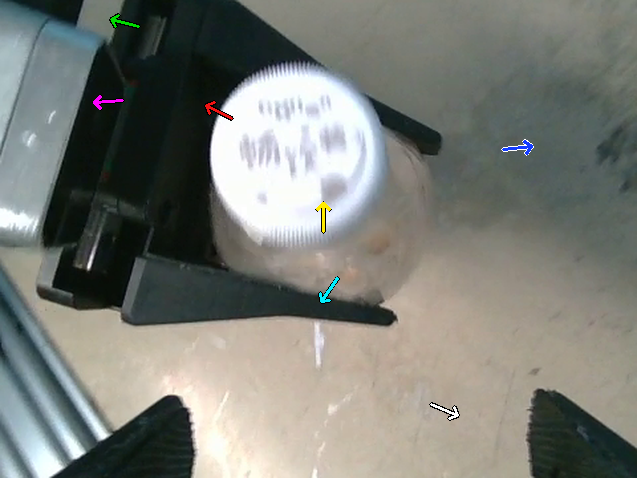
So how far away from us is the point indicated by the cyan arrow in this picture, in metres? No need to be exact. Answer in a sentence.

I'd say 0.16 meters.

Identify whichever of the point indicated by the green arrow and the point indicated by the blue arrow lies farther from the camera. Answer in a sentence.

The point indicated by the green arrow is further.

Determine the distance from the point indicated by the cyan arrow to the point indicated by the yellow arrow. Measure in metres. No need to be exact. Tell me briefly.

Just about 0.08 meters.

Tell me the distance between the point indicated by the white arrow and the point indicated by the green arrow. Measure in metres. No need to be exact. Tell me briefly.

Just about 0.47 meters.

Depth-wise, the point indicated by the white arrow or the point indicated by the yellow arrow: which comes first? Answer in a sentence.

The point indicated by the yellow arrow sits closer.

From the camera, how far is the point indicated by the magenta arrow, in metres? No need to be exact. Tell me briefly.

Maybe 0.10 meters.

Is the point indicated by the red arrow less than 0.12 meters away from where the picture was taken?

no

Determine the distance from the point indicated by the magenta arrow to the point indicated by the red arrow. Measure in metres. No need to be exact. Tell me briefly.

Looks like 0.07 meters.

